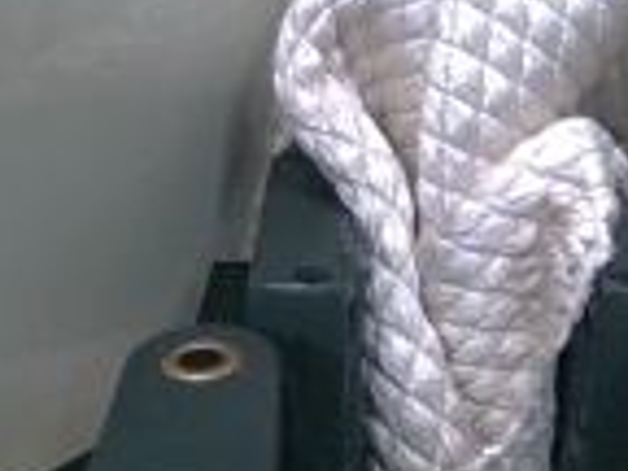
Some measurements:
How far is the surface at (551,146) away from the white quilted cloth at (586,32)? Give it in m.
about 0.010 metres
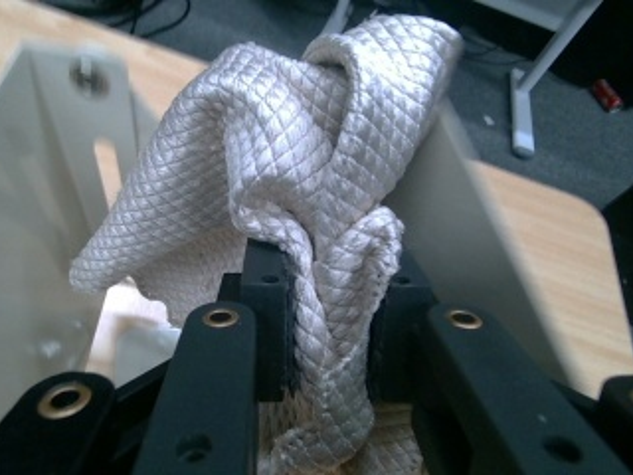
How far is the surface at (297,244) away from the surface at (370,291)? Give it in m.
about 0.017 metres
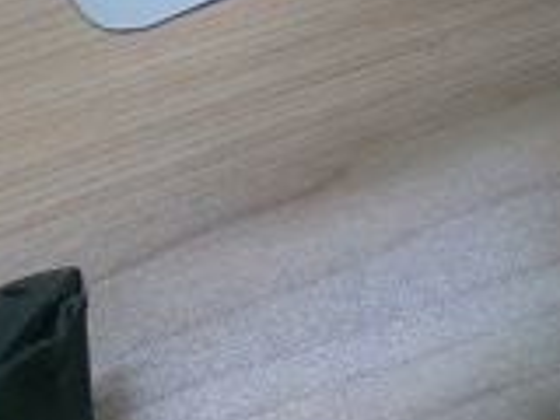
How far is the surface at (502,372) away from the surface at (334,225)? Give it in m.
about 0.034 metres
